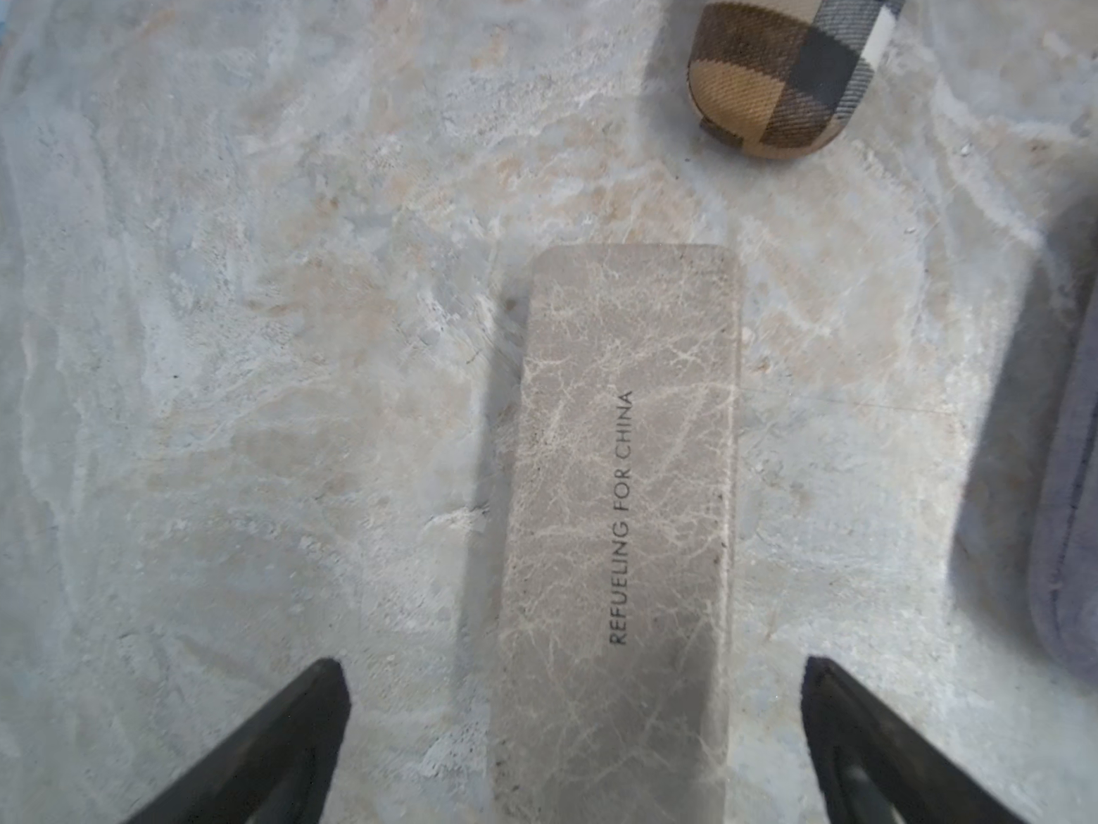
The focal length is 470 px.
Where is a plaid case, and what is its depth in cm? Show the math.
Location: (790, 39)
Opposite edges: (688, 68), (874, 68)
Span in the image = 874 - 688 = 186 px
True span ~ 5.7 cm
Depth = focal length * true span / span in the image = 470 * 5.7 / 186 = 14.4 cm
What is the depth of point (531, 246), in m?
0.188
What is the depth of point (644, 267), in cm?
14.5
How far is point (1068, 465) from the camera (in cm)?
13.5
